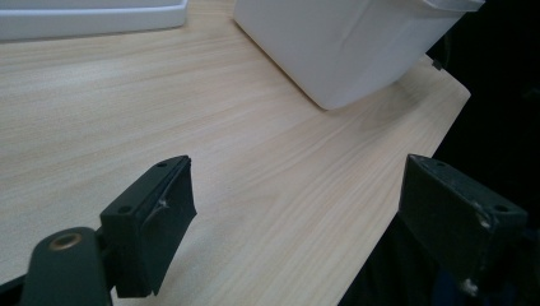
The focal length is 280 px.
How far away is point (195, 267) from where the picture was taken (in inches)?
6.04

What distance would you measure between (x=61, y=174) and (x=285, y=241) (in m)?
0.139

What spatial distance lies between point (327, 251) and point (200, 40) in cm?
23.0

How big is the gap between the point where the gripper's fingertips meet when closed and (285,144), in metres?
0.130

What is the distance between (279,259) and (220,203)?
52 millimetres

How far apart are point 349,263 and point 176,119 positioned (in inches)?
6.50

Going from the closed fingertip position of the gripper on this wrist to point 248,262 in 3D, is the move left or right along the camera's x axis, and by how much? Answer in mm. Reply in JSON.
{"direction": "left", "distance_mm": 22}

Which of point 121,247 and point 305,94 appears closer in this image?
point 121,247

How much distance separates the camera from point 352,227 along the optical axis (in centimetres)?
21.8

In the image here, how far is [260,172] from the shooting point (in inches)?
8.34

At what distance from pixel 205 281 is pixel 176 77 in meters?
0.163

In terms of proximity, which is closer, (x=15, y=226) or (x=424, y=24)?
(x=15, y=226)

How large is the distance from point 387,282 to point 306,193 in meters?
0.140

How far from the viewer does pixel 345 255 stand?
20.0cm

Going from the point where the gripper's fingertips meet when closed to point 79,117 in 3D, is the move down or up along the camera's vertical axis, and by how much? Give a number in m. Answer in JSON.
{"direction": "up", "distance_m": 0.030}

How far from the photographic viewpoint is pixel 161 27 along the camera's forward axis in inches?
10.19

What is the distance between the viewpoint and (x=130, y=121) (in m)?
0.189

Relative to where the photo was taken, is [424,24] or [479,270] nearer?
[479,270]

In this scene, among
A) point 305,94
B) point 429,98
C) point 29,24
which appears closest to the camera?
point 29,24

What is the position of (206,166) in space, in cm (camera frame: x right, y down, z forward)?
(-4.5, 0.9, 19.5)

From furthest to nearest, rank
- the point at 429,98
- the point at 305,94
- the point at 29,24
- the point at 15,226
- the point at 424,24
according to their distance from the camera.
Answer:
the point at 429,98
the point at 305,94
the point at 424,24
the point at 29,24
the point at 15,226

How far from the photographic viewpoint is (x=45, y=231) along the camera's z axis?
0.133 metres

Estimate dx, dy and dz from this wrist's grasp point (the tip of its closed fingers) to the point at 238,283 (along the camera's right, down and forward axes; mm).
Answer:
(-28, 67, 45)

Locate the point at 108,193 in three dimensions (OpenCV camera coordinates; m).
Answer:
(-0.092, 0.023, 0.156)

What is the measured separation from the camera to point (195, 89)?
234 mm

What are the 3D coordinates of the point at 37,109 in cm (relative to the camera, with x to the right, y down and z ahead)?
(-14.1, -2.7, 16.6)

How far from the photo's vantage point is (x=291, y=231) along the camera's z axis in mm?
193
